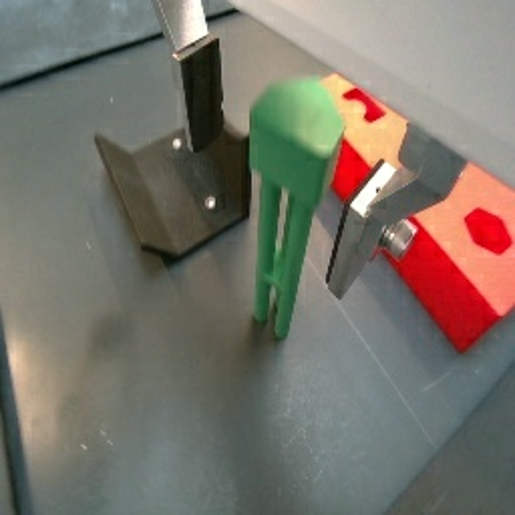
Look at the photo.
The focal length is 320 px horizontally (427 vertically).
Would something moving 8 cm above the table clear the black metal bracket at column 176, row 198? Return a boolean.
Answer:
true
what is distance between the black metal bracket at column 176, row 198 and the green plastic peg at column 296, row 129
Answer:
19.7 cm
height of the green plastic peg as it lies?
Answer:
15.1 cm
